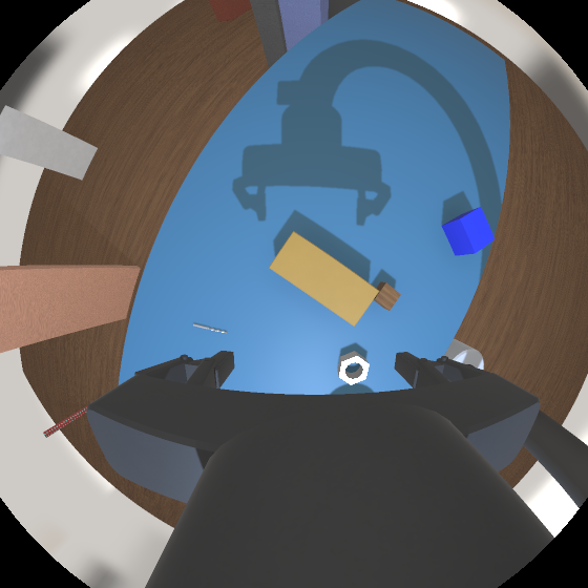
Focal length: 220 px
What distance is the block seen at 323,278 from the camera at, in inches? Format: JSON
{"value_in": 9.5}
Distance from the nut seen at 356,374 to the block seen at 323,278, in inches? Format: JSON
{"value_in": 5.9}
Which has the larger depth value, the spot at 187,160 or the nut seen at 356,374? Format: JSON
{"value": "spot at 187,160"}
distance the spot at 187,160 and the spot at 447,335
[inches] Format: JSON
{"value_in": 67.0}
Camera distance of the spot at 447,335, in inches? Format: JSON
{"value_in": 11.1}
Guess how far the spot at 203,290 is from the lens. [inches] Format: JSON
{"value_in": 12.2}
